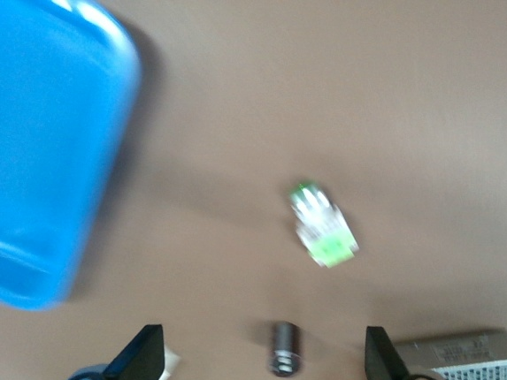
Q: How far is the blue tray at x=69, y=64 from the end effector fingertips?
A: Approx. 262 mm.
